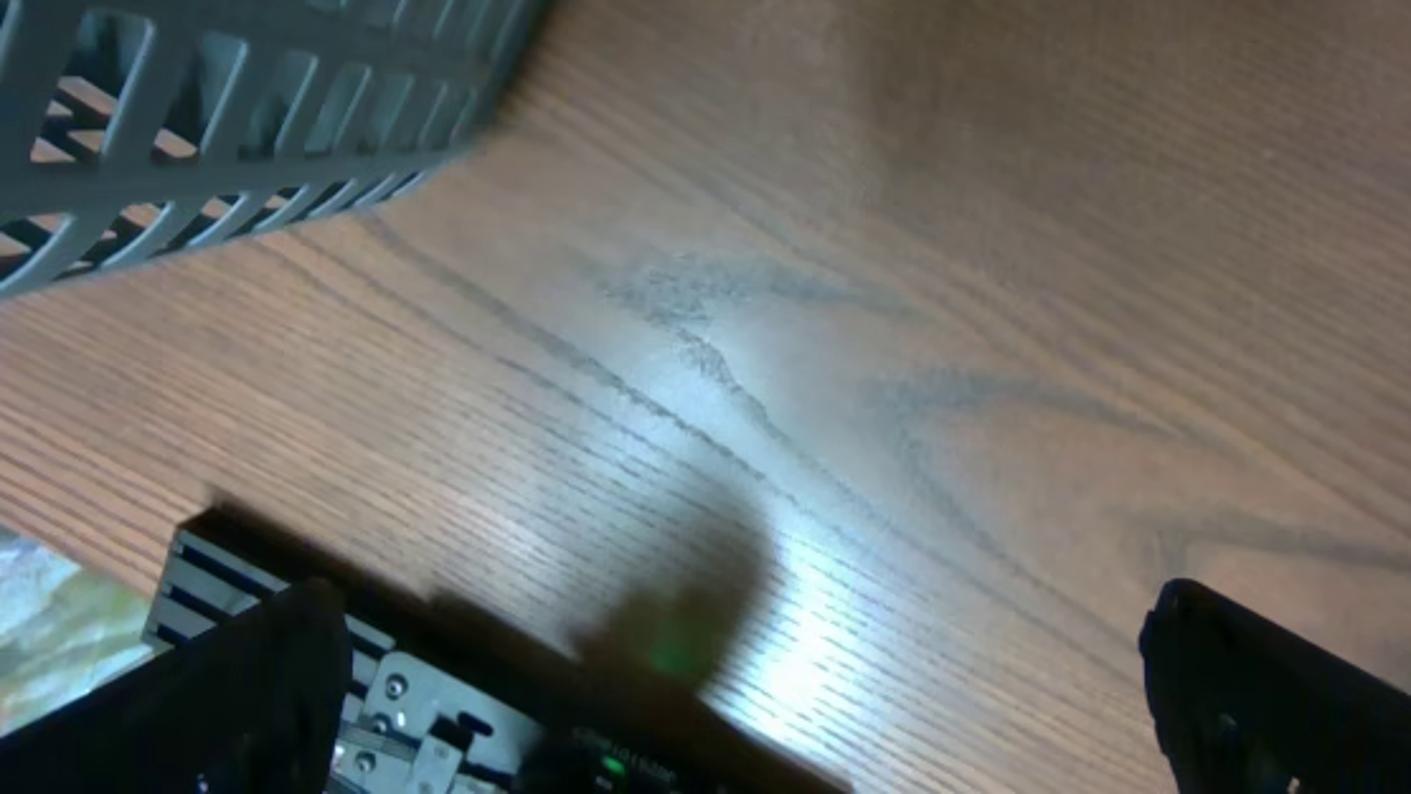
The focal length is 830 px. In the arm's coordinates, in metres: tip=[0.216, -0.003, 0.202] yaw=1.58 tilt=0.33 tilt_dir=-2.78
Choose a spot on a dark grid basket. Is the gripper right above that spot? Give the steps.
Dark grid basket: at (214, 62)
Spot straight below the gripper: (800, 342)
Offset right in the image ≈ -0.105 m
Offset up in the image ≈ 0.075 m
Image right, in the arm's axes = (cos(yaw), sin(yaw)) = (cos(1.58), sin(1.58)) = (-0.009, 1.000)
Image up, in the arm's axes = (-sin(yaw), cos(yaw)) = (-1.000, -0.009)
Move = offset right × image right + offset up × image up = -0.105 × (-0.009, 1.000) + 0.075 × (-1.000, -0.009) = (-0.074, -0.106) m
Goal = tip + move = (0.216, -0.003) + (-0.074, -0.106) = (0.142, -0.109) m
Distance to move = √((-0.074)² + (-0.106)²) = 0.129 m
Lined up (within 0.02 m)? 0.129 ≥ 0.02, so no
